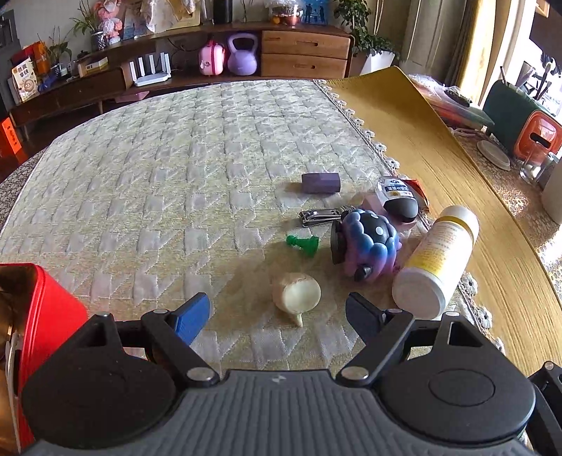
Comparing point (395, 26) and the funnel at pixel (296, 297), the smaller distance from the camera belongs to the funnel at pixel (296, 297).
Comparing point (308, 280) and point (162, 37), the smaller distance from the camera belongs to point (308, 280).
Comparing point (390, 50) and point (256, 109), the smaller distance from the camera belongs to point (256, 109).
